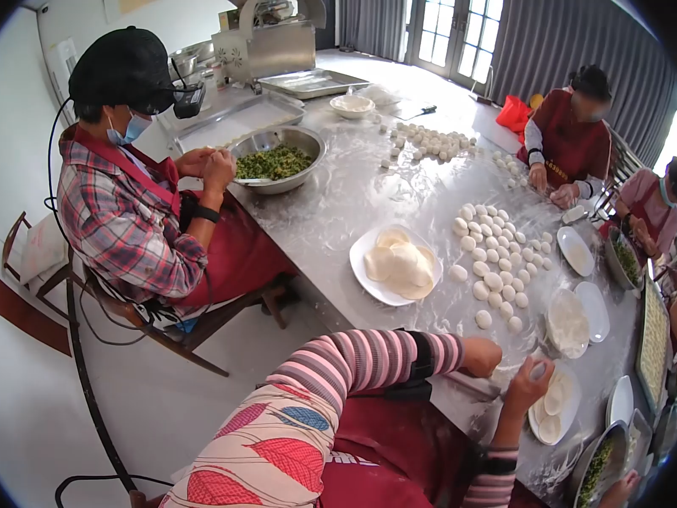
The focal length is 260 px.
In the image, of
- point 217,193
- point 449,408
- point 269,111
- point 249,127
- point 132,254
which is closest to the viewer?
point 132,254

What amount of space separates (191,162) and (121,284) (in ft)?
1.121

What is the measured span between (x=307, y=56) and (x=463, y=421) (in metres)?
1.634

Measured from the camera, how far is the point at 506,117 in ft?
7.346

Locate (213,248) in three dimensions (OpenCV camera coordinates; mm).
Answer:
(-308, -13, 591)

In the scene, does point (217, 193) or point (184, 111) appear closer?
point (184, 111)

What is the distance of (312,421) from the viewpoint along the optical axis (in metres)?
0.183

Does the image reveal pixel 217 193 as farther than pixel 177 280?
Yes

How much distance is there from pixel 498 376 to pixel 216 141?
3.542 feet

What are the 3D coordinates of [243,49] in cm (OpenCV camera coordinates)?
(-44.6, -99.6, 90.9)

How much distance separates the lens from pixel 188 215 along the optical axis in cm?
49.8

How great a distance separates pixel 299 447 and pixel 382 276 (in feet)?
1.271

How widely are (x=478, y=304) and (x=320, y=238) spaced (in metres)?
0.383

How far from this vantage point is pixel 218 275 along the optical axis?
23.65 inches

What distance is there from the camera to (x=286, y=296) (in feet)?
3.457

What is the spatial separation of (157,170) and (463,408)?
83.4cm

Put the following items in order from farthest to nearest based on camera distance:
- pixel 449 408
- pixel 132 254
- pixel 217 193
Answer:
1. pixel 217 193
2. pixel 449 408
3. pixel 132 254

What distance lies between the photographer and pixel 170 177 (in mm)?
483

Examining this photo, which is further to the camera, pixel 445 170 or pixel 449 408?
pixel 445 170

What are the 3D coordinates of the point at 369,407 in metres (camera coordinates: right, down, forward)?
(0.061, 0.284, 0.420)

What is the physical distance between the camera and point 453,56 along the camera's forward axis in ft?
10.594

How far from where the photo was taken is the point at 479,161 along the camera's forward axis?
0.821 meters

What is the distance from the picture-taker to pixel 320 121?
905 millimetres
